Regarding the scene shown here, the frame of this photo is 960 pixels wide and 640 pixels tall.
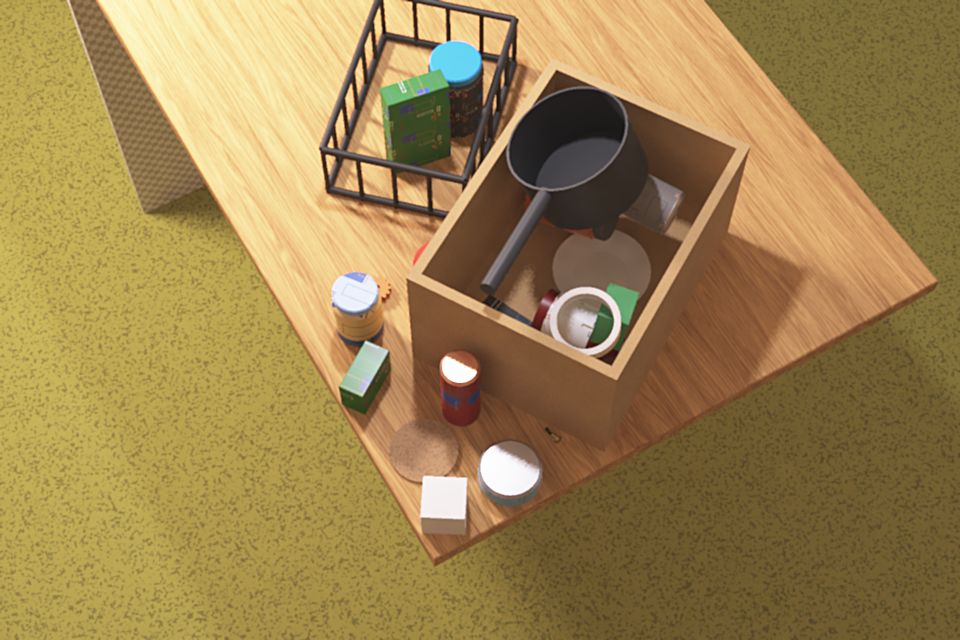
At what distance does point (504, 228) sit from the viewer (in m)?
2.270

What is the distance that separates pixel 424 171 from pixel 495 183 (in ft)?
0.407

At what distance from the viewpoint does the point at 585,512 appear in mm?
3076

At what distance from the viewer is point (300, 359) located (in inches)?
127.45

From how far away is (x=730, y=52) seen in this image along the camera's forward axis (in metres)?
2.432

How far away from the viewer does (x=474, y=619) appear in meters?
2.972

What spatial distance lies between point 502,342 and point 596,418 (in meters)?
0.164

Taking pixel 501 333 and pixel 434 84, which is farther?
pixel 434 84

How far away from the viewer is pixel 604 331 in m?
2.075

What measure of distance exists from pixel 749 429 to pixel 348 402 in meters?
1.271

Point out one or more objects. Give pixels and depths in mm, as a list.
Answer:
- cube (444, 505): 2011 mm

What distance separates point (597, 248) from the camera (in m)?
2.252

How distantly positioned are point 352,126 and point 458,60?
20.8 centimetres

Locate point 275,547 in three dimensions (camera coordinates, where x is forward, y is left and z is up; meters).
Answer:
(3.041, 0.399, -0.444)

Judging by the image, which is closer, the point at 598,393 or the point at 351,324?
the point at 598,393

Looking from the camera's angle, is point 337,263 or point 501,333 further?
point 337,263

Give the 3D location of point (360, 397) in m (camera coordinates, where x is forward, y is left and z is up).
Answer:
(2.089, 0.160, -0.104)

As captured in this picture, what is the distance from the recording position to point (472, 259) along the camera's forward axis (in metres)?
2.185
